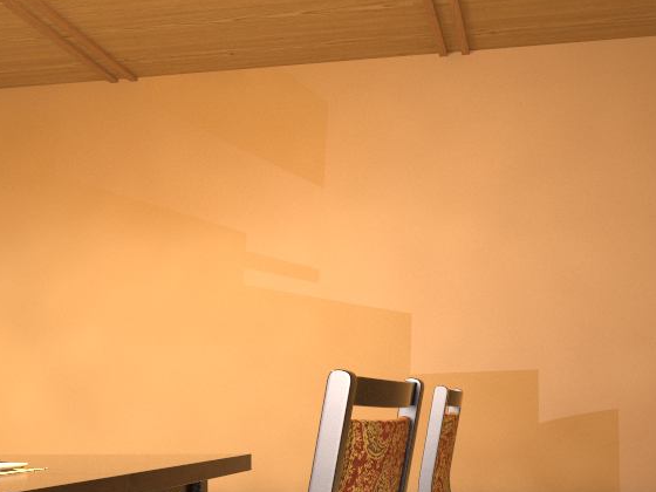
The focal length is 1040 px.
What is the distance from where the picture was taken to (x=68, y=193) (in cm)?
634

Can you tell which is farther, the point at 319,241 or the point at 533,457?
the point at 319,241

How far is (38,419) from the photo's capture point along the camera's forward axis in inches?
243

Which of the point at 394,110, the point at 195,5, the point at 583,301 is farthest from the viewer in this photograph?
the point at 394,110

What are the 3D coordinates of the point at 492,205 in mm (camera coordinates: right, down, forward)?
(915, -223, 5799)

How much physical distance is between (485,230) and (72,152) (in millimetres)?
2549

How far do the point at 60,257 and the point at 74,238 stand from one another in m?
0.14

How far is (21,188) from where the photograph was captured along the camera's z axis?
641 cm

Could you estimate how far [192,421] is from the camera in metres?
5.97

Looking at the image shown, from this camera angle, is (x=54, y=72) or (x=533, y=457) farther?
(x=54, y=72)

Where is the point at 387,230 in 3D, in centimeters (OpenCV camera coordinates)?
(33, -9, 590)

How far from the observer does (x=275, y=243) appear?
237 inches

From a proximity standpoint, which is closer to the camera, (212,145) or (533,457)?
(533,457)

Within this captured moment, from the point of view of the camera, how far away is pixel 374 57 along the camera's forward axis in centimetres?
605

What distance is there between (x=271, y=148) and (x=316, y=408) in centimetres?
154

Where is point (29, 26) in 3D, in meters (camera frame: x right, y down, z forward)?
(-1.56, -1.14, 5.51)

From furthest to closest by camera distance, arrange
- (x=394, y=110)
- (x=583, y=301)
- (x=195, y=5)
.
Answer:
(x=394, y=110), (x=583, y=301), (x=195, y=5)

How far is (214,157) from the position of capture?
20.3ft

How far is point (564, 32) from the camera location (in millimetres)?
5685

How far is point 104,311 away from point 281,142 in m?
1.45

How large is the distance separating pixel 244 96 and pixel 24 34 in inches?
50.7

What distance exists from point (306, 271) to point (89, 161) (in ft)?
5.00

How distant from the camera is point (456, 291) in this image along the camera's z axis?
5.77 m
